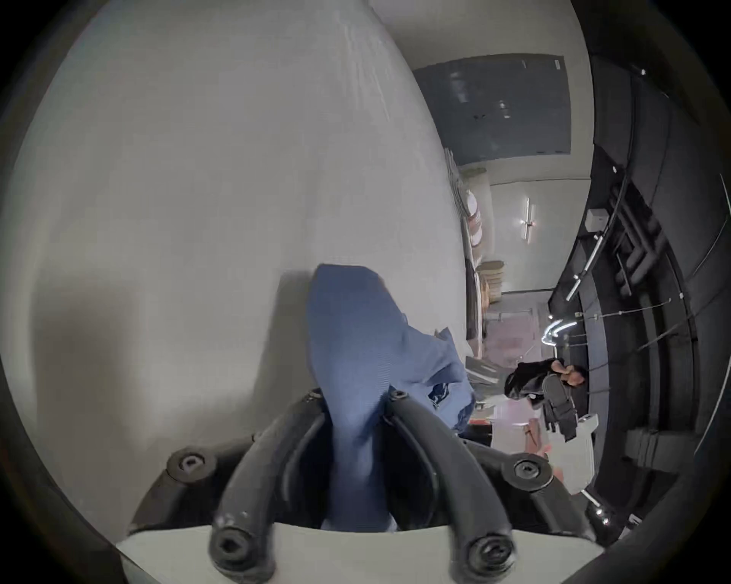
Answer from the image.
<question>Find the distance between the point at [291, 251] and the camera. Reply in plain English.</question>
<answer>Relative to the camera, the point at [291, 251] sits at a depth of 0.4 ft.</answer>
<question>Judge whether the point at [408, 103] lies more than 1 ft away from the camera.</question>
<answer>Yes.</answer>
<question>Please tell me the depth of the point at [538, 337] as seen from the camera. Reply in plain English.</question>
<answer>In this image, the depth of the point at [538, 337] is roughly 16.3 ft.</answer>
